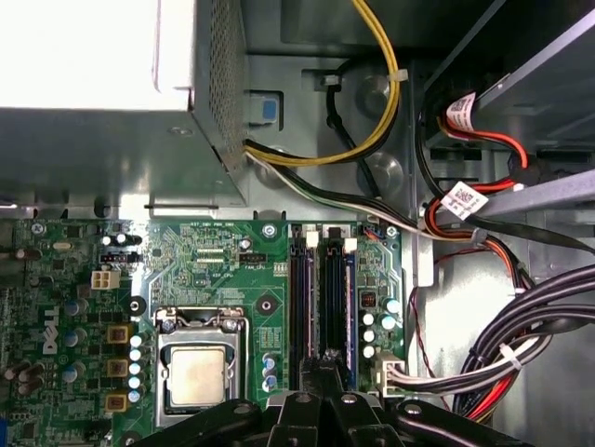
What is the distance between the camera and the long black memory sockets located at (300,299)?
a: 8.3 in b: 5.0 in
a: 8.3 in
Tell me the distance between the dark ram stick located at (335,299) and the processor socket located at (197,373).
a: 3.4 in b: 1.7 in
a: 3.4 in
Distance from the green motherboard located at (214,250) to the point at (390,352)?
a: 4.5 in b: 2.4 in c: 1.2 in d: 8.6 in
a: 4.5 in
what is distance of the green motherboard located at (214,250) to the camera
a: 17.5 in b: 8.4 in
b: 8.4 in
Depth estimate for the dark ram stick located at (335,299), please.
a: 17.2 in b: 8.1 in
b: 8.1 in
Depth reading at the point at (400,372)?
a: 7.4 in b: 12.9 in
a: 7.4 in
